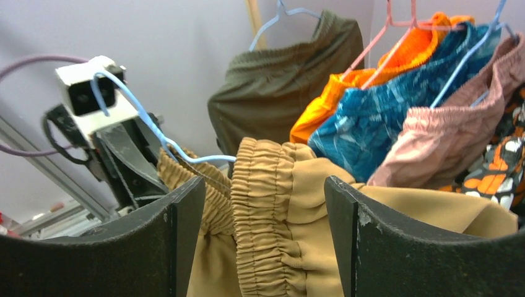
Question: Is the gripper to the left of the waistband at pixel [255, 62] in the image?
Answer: No.

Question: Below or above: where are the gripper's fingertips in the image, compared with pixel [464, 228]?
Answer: The gripper's fingertips appear above pixel [464, 228] in the image.

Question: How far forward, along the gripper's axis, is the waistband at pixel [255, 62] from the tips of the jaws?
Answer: Something like 0.360 m.

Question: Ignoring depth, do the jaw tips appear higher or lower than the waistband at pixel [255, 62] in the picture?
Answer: In the picture, the jaw tips appear lower than the waistband at pixel [255, 62].

